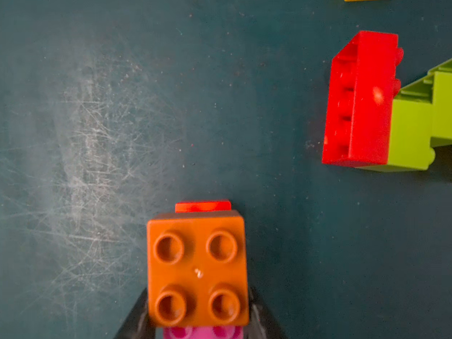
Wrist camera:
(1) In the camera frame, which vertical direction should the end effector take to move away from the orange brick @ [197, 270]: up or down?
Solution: down
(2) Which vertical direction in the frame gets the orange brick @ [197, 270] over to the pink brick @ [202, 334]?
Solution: down
